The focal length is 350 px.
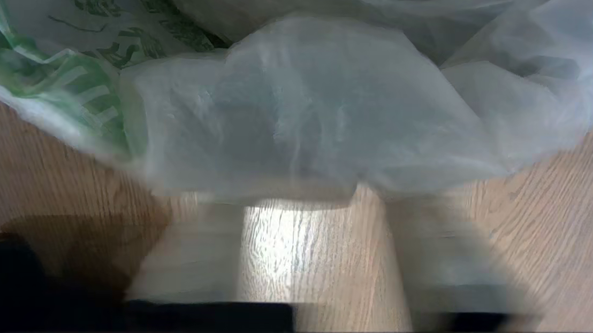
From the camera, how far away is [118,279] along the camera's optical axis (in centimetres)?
48.0

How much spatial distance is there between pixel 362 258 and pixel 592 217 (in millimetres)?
334

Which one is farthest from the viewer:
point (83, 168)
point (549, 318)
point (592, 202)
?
point (549, 318)

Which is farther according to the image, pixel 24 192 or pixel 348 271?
pixel 348 271

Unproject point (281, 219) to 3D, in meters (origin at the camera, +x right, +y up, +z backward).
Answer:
(-0.020, -0.070, -0.456)

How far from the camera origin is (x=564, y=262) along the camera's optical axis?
0.540m

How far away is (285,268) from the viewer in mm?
494

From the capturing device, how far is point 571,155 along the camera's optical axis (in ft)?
1.488

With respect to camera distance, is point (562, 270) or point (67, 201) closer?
point (67, 201)

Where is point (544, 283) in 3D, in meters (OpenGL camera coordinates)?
(0.391, -0.185, -0.556)

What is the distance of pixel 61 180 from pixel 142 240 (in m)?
0.123

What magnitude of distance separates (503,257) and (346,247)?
0.243 meters

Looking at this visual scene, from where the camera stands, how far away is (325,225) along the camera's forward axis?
467mm

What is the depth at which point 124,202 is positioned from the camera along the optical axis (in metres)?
0.426

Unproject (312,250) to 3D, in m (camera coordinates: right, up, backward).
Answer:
(0.022, -0.118, -0.484)

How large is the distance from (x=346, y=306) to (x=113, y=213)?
364mm

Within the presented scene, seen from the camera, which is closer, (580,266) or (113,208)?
(113,208)

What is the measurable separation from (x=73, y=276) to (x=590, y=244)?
0.754 m

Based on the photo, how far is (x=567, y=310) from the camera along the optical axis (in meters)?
0.589

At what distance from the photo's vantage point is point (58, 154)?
1.286 ft

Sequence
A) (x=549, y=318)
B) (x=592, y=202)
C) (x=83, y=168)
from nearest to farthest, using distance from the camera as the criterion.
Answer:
(x=83, y=168), (x=592, y=202), (x=549, y=318)

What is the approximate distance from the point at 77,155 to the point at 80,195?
0.177 ft

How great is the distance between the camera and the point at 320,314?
54.2 centimetres
